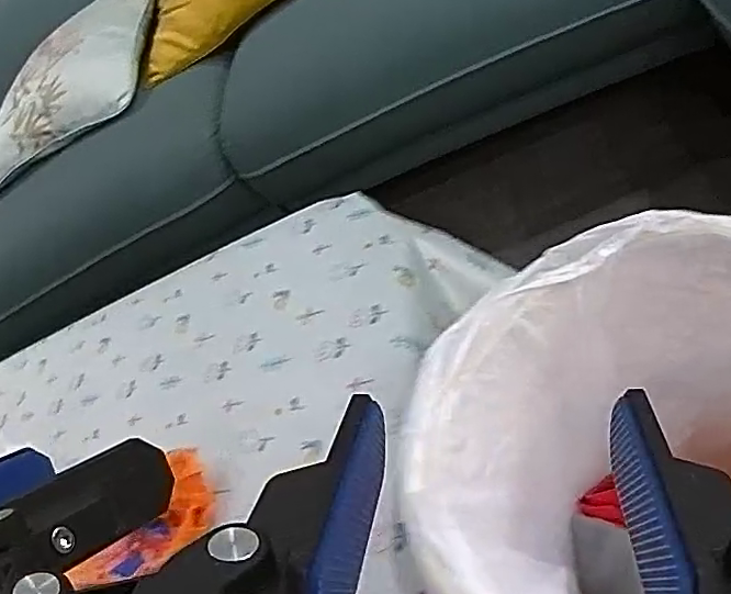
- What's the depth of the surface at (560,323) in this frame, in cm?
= 34.8
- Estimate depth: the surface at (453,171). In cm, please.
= 119.5
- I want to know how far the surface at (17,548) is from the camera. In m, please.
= 0.111
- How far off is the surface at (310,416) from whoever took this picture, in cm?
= 39.8
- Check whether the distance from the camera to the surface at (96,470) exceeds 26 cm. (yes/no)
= no
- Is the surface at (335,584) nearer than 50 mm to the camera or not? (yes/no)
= no
